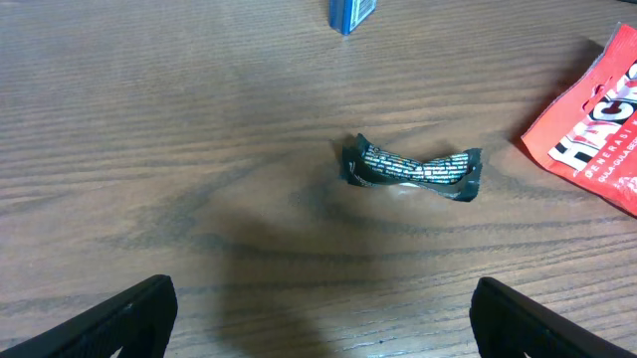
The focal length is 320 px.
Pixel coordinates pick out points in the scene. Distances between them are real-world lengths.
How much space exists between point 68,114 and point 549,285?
33.5cm

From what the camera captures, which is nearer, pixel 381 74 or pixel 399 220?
pixel 399 220

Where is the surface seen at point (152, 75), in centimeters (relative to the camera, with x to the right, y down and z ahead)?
(-12.5, -7.8, 24.0)

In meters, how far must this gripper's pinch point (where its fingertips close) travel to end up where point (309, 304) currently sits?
0.097

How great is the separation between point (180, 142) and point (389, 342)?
0.181 m

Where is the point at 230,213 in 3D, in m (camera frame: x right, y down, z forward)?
(-0.057, 0.021, 0.203)

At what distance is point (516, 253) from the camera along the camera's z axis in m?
0.192

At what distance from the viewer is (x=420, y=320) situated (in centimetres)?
18.0

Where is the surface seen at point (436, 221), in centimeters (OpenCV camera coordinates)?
(7.1, 2.6, 19.9)

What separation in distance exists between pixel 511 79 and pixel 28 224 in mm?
341

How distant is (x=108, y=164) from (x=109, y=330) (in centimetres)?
18.0

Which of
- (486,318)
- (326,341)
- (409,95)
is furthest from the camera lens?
(409,95)

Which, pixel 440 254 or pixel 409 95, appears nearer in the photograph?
pixel 440 254

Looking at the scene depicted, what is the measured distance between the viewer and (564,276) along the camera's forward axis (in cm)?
18.7

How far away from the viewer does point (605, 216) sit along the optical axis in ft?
0.652

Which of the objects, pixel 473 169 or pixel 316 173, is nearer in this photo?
pixel 473 169

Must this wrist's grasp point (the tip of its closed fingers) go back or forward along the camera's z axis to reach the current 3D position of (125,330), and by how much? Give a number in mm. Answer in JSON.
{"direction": "back", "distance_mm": 21}

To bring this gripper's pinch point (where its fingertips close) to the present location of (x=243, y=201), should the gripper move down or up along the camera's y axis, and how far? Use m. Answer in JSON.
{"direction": "up", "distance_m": 0.020}

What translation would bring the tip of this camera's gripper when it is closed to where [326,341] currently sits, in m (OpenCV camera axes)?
(0.004, 0.056, 0.082)

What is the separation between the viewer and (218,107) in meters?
0.229

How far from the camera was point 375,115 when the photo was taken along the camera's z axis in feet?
0.738

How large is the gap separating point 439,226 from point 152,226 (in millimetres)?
178

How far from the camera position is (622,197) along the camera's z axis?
18.8 centimetres

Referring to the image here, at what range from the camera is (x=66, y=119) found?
0.748 ft

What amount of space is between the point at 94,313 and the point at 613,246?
0.845 ft

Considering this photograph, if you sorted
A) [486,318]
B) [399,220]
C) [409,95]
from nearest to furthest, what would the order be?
[486,318], [399,220], [409,95]

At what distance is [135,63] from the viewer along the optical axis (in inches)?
9.60
